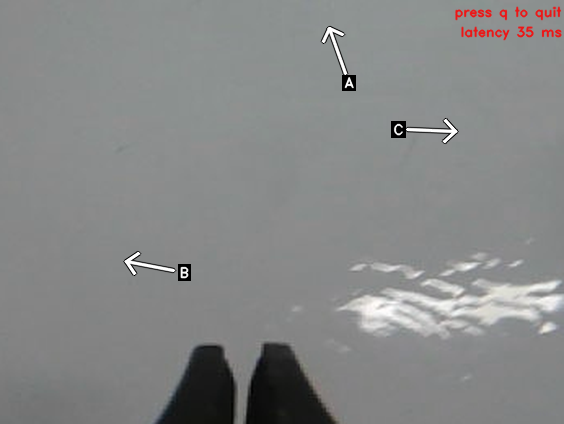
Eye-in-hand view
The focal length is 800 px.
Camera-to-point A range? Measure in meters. roughly 0.316 m
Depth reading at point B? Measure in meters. roughly 0.299 m
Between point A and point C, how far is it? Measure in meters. roughly 0.063 m
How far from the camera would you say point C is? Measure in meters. roughly 0.311 m
